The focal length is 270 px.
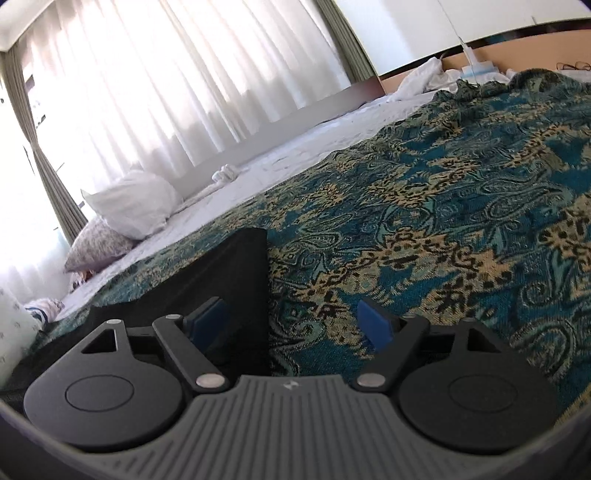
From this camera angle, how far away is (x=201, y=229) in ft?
1.985

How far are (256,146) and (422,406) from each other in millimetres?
1733

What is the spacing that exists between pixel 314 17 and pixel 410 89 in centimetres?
110.2

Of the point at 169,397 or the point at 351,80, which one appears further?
the point at 351,80

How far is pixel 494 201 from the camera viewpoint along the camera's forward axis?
0.170 meters

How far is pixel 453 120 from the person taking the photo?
0.341 m

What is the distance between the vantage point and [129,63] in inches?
53.24

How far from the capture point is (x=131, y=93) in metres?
1.430

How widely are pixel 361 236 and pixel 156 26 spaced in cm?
201.3

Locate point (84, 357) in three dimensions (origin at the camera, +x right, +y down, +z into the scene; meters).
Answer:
(-0.057, 0.034, 0.054)

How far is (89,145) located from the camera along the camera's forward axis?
147.5 cm

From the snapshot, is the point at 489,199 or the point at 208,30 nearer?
the point at 489,199

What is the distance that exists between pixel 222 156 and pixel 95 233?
903 millimetres

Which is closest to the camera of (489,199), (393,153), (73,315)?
(489,199)

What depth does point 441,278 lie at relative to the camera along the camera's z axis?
144 millimetres

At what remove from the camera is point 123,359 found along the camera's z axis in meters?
0.058

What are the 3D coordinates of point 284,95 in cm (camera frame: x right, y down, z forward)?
(-5.1, -87.8, 158.8)

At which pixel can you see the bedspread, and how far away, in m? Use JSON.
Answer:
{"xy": [462, 229], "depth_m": 0.169}
